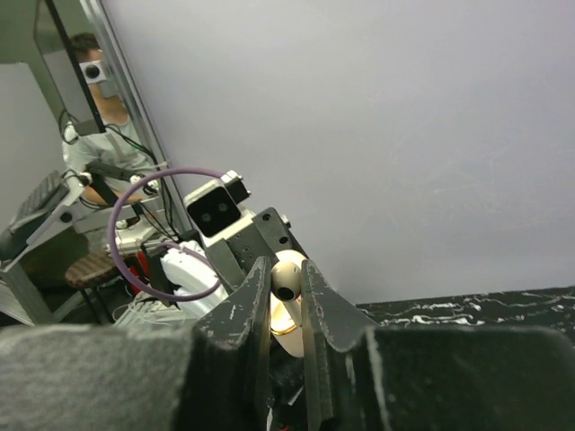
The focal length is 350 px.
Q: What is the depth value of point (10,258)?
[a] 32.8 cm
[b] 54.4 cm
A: [b]
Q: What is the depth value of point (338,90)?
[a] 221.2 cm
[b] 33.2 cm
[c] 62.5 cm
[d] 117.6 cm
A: [c]
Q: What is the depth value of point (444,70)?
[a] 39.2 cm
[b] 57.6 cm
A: [b]
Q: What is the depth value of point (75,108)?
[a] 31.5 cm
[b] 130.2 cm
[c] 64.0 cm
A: [c]
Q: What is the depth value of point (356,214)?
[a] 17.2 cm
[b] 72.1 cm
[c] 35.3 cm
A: [b]
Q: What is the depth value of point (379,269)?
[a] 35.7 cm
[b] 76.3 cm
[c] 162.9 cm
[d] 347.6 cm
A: [b]
